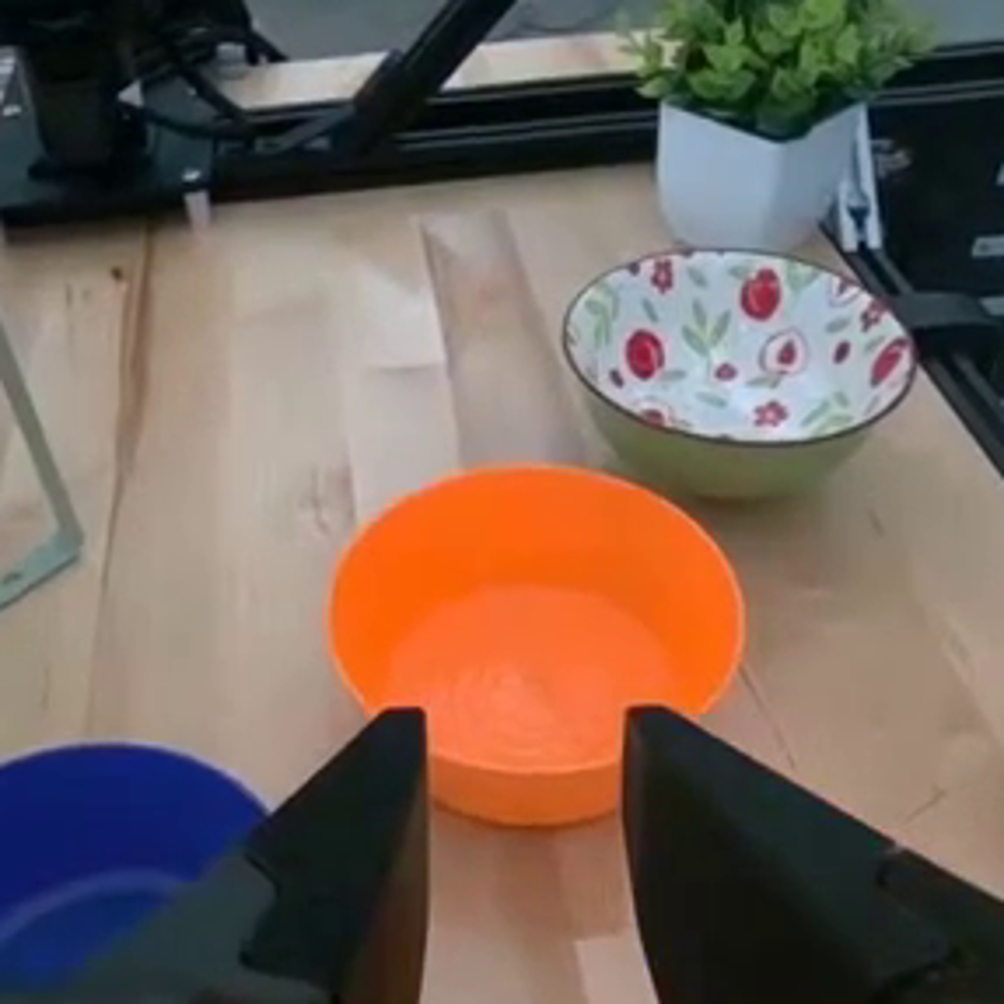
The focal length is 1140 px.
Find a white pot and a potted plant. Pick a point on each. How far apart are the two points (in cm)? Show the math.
White pot: pixel (750, 187), depth: about 49.4 cm
Potted plant: pixel (781, 40), depth: about 44.0 cm
Difference across the image: about 4.0 cm
Depth difference = 49.4 - 44.0 = 5.4 cm
Total distance = sqrt(difference across the image^2 + depth difference^2) = sqrt(4.0^2 + 5.4^2) = 6.7 cm
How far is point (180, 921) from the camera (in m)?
0.07
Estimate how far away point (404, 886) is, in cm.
8.2
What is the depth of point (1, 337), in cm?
35.2
